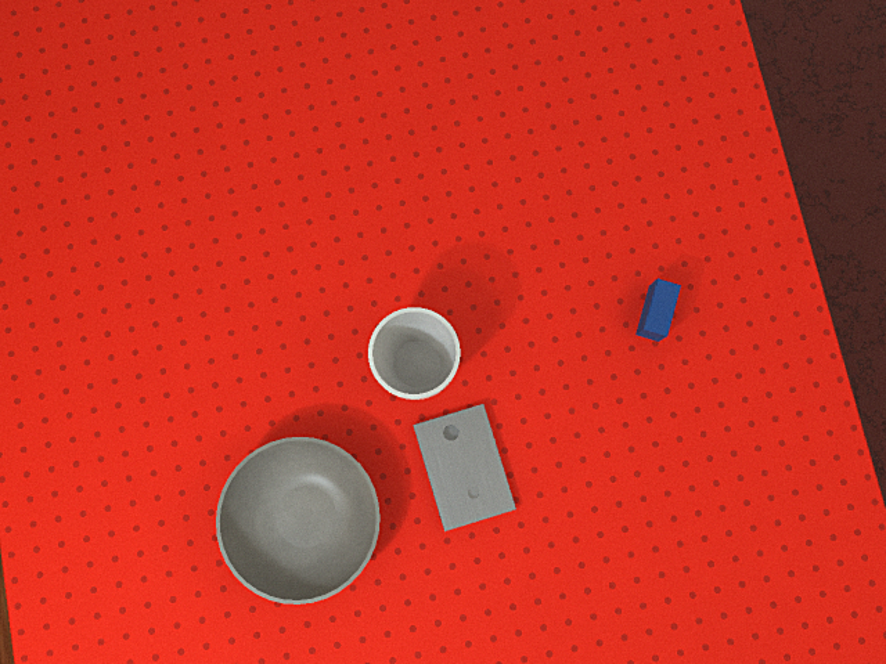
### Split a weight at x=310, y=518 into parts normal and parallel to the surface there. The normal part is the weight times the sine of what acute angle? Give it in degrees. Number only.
90

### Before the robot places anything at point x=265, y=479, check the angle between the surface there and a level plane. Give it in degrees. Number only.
44

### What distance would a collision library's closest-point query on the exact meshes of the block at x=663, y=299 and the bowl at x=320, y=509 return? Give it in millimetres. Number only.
253

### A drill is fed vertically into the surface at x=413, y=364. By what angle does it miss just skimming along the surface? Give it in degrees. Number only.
90

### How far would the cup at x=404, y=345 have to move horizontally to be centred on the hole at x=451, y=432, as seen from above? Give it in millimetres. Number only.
65

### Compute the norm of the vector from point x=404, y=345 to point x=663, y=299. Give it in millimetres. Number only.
219

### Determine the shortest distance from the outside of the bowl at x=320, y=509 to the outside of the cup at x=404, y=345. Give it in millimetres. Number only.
59

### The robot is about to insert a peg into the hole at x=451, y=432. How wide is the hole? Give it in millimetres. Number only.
13

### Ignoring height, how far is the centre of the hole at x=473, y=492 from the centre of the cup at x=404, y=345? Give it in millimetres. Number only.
117

